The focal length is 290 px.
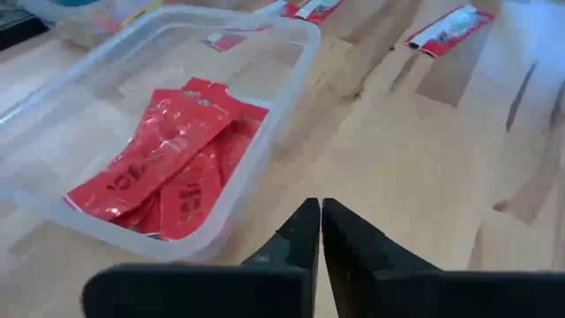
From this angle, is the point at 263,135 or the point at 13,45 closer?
the point at 263,135

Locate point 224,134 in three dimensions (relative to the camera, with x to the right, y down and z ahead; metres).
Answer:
(-0.056, -0.025, 0.265)

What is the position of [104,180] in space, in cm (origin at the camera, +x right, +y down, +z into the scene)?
(-14.5, 1.5, 22.8)

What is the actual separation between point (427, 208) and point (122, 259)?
23.7cm

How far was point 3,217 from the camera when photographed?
0.228 metres

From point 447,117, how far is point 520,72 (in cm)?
12.6

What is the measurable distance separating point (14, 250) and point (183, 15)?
0.262 meters

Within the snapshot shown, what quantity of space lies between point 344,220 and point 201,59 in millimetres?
346

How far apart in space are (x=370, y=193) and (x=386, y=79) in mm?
158

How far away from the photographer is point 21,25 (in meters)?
0.407

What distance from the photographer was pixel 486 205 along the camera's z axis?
0.229m

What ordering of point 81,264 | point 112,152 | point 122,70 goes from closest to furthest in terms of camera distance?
point 81,264 → point 112,152 → point 122,70

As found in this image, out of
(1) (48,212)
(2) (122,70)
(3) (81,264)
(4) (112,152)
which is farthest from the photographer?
(2) (122,70)

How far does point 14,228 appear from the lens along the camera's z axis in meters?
0.222

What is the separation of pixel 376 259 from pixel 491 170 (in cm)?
24.7

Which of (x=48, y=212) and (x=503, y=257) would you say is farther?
(x=503, y=257)

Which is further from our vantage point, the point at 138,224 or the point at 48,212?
the point at 138,224

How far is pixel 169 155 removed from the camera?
0.238m

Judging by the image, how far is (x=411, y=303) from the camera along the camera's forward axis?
0.132ft

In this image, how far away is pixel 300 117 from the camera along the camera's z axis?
11.62 inches

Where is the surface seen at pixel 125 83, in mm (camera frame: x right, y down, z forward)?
(-191, -94, 340)

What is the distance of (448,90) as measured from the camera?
1.018 feet

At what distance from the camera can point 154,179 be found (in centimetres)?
23.1
